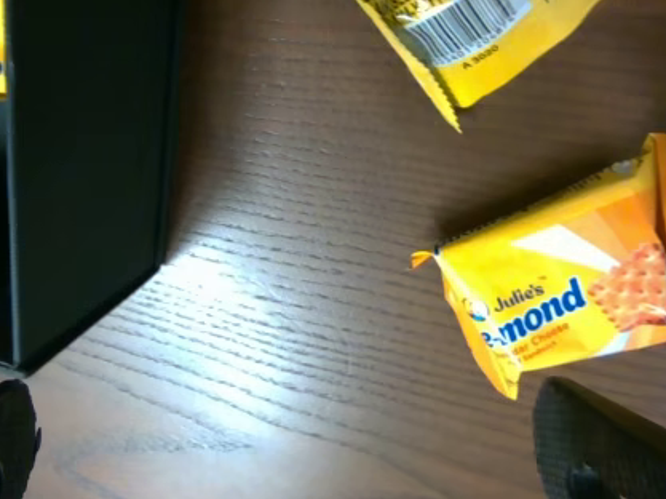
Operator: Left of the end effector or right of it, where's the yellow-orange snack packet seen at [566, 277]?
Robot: right
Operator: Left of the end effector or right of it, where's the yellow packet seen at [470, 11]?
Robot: right
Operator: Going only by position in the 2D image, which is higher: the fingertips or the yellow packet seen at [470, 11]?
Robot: the yellow packet seen at [470, 11]
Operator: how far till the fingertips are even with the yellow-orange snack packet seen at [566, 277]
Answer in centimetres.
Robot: 5.8cm
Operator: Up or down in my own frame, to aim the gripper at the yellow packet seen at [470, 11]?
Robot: up
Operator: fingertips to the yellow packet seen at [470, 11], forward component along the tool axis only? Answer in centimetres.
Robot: 6.4cm
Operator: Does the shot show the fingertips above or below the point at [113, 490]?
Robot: above
